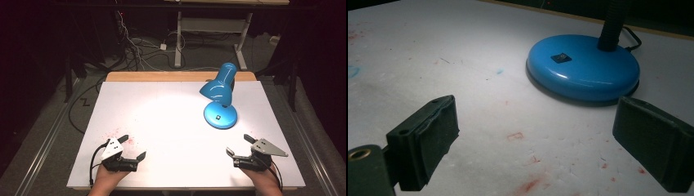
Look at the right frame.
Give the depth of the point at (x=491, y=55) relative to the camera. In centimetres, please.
27.0cm
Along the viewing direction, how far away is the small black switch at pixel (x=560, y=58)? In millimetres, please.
213mm
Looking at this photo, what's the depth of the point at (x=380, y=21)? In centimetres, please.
37.3cm
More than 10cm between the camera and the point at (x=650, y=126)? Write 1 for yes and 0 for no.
0
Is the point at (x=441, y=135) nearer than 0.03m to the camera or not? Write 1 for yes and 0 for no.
0
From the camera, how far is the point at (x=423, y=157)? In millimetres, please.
64mm
